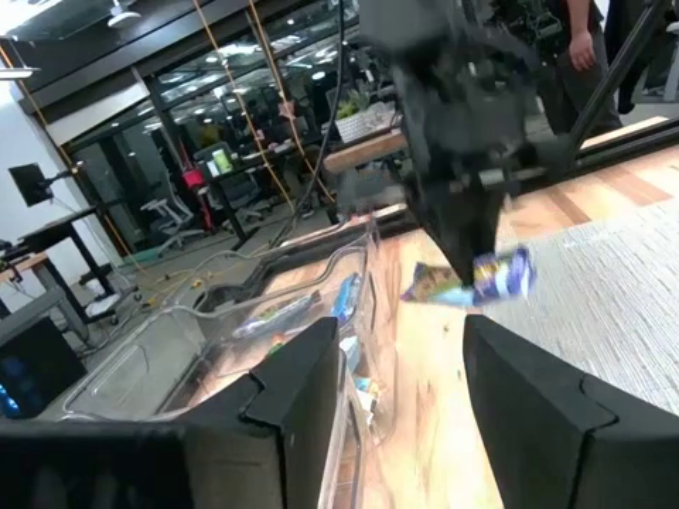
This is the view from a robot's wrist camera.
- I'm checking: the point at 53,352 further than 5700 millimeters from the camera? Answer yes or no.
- no
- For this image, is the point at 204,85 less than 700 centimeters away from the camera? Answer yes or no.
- yes
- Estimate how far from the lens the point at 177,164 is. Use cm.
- about 474.3 centimeters
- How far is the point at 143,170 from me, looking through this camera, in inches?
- about 187.4 inches
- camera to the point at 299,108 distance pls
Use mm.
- about 4282 millimeters
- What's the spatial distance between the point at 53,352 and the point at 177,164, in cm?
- about 219.8 centimeters
